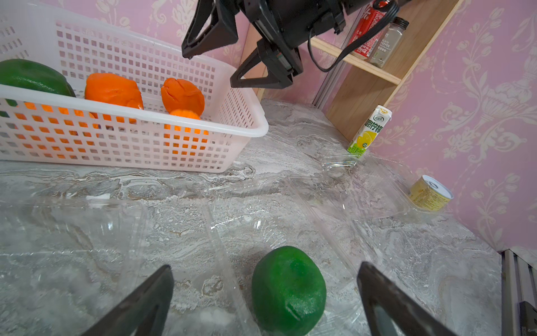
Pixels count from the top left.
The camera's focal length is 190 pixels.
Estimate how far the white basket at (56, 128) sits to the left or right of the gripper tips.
left by 20.5 cm

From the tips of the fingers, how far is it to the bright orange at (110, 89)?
~30.1 cm

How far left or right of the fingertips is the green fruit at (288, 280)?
right by 1.9 cm

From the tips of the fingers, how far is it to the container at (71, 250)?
~19.9 cm

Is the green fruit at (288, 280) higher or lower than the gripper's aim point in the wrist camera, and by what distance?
down by 7.3 cm

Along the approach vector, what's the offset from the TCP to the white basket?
~11.6 cm

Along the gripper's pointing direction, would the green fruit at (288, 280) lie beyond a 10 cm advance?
no

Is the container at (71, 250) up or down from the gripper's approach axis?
down

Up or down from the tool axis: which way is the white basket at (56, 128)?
up

